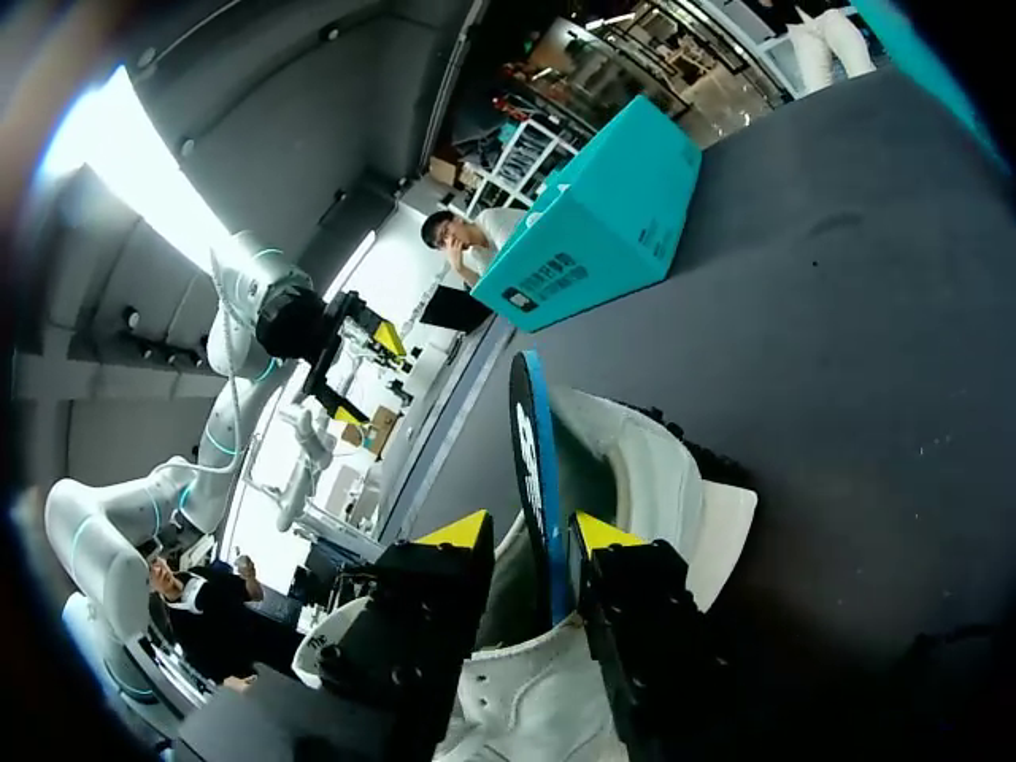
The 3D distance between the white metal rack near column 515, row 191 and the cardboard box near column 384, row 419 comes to 3.371 m.
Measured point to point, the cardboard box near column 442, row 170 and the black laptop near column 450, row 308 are 3.955 m apart.
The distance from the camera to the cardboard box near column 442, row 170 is 3.940 m.
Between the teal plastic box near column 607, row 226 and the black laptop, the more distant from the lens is the black laptop.
